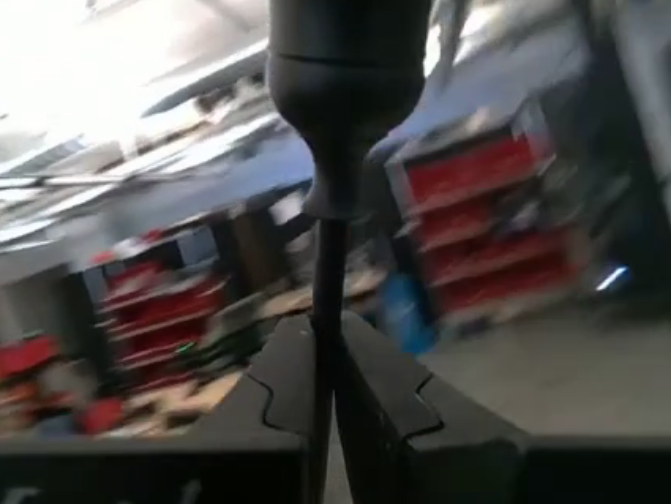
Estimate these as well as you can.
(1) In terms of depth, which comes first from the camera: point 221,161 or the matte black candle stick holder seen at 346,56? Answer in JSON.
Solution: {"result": "matte black candle stick holder seen at 346,56"}
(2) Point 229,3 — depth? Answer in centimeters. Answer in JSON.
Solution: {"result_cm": 336.4}
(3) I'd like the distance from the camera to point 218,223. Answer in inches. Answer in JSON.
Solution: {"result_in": 171.3}
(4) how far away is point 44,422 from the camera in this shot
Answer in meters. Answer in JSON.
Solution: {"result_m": 2.473}
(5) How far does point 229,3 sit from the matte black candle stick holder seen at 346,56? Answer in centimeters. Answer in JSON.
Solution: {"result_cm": 374.5}
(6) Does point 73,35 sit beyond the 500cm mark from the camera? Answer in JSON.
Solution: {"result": false}
